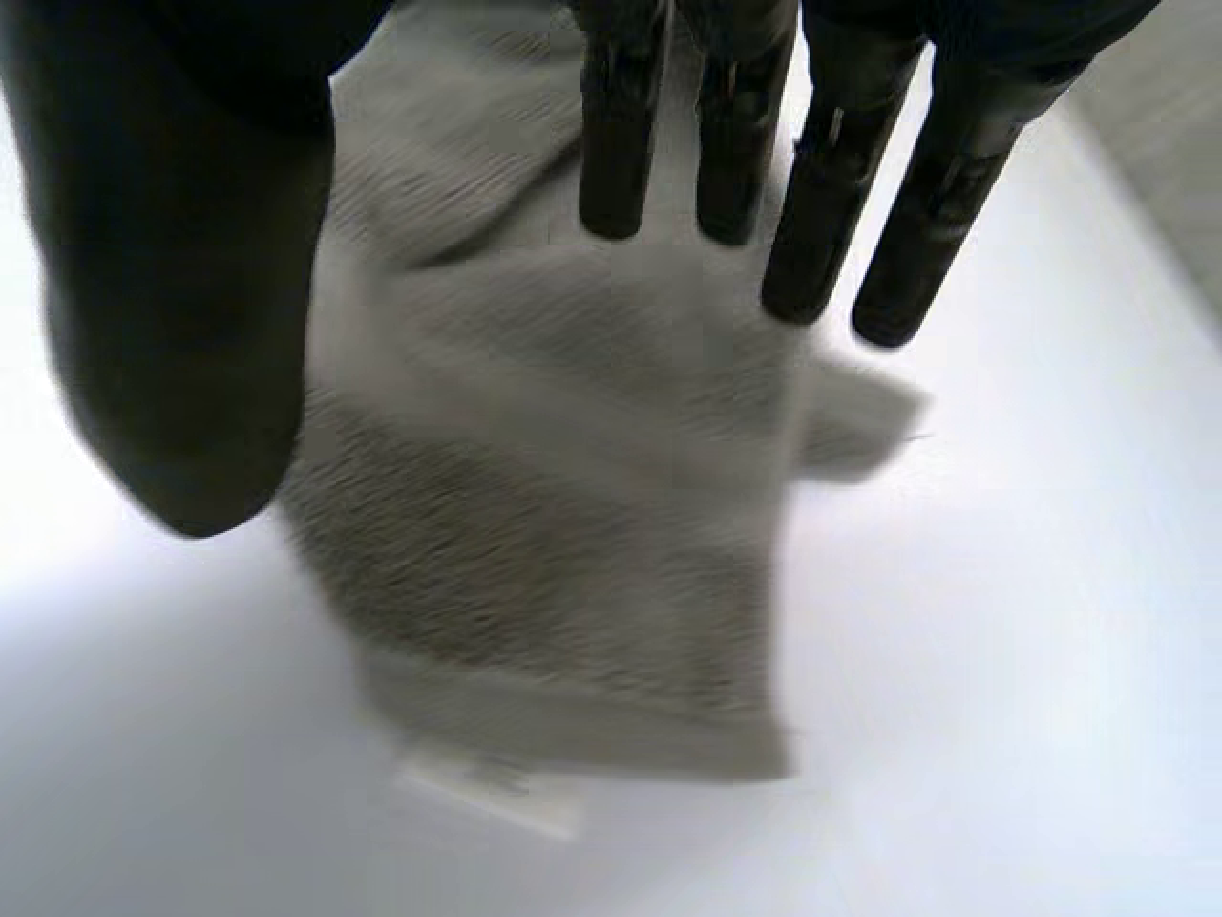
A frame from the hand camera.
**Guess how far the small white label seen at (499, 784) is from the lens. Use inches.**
7.6 inches.

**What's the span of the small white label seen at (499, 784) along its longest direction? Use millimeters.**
48 millimeters.

